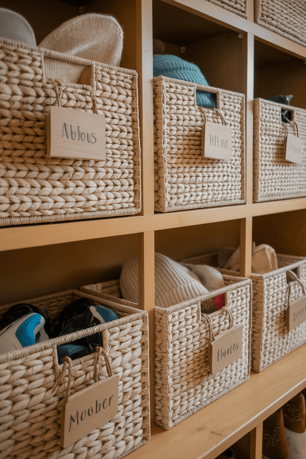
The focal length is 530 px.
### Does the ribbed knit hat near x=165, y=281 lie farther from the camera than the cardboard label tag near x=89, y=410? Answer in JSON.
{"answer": true}

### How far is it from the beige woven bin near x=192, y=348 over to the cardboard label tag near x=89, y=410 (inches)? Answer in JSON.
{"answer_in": 10.8}

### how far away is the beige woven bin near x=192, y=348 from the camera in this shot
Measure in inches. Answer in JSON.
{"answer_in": 42.2}

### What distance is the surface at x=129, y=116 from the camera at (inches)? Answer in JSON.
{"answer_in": 38.2}

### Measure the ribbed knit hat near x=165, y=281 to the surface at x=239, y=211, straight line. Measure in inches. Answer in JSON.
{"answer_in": 9.5}

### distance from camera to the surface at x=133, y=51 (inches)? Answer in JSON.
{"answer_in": 39.4}

